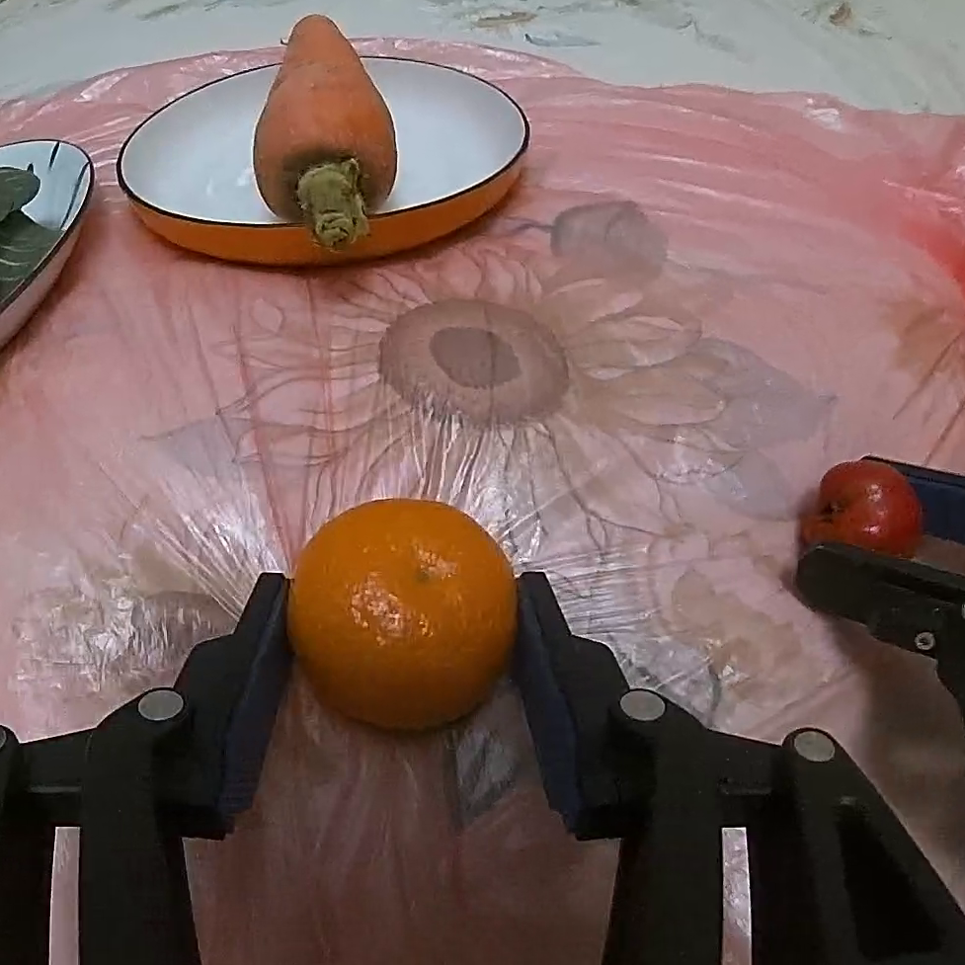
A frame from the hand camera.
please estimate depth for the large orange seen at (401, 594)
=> 3.9 inches
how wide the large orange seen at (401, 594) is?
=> 1.6 inches
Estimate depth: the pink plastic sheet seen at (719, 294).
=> 7.2 inches
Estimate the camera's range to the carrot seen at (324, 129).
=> 6.6 inches
